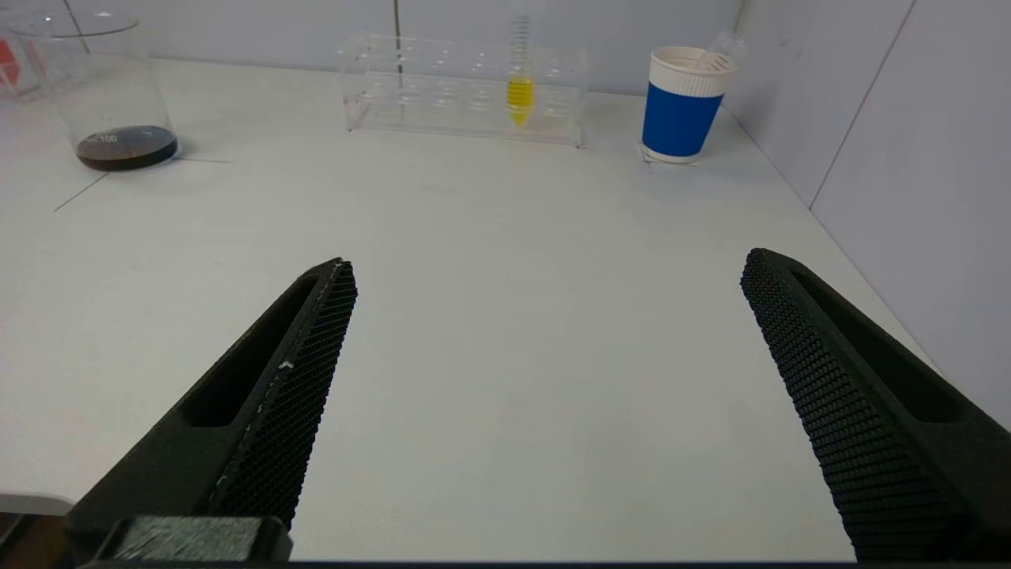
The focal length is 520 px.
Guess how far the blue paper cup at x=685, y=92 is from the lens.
~0.451 m.

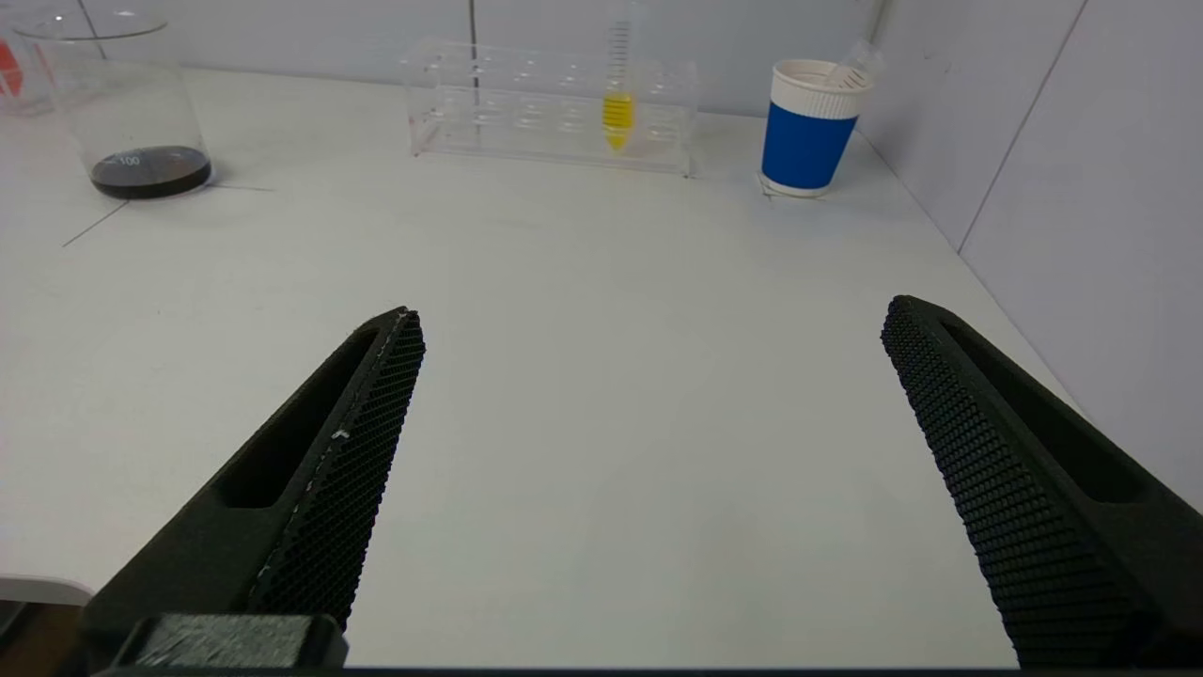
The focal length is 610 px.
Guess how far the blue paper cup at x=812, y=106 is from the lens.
~0.453 m.

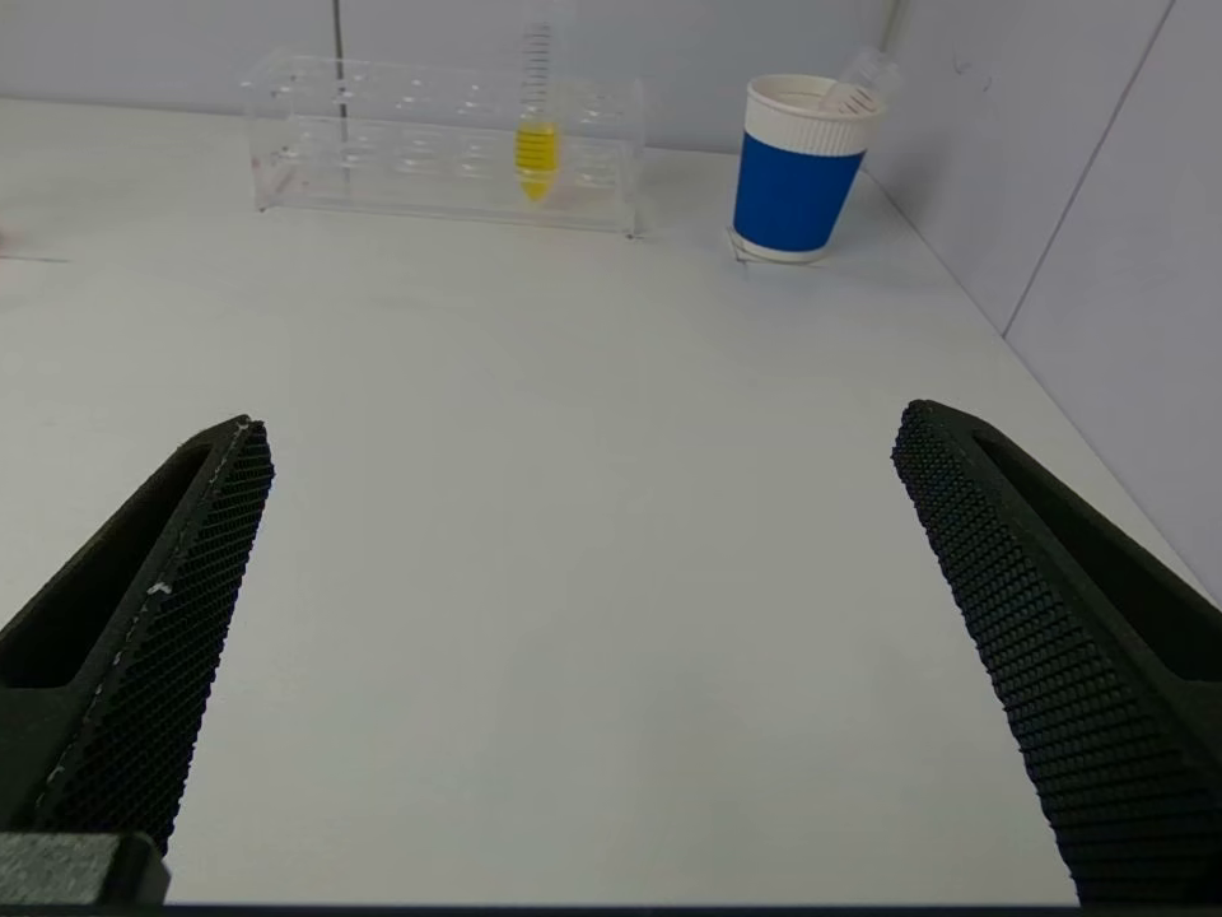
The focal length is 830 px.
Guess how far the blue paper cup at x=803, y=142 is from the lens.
~0.449 m.

